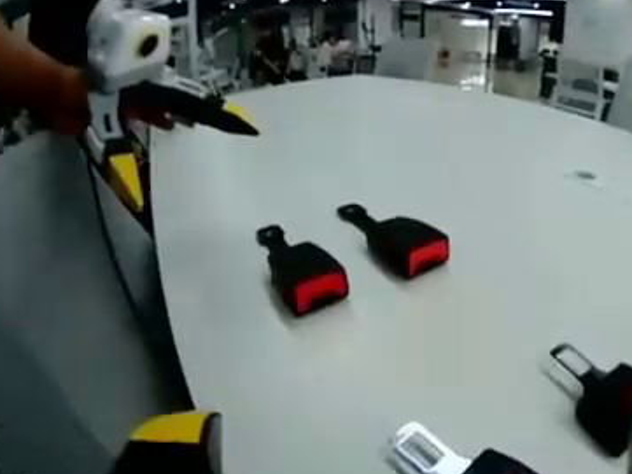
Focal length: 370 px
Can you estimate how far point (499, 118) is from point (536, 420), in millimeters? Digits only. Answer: 853
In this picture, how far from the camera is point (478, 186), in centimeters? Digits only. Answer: 47.2
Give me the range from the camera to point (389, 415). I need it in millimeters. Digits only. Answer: 199
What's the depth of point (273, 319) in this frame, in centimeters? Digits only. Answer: 28.9
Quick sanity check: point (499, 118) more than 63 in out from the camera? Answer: No.
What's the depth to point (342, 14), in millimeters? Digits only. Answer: 5632
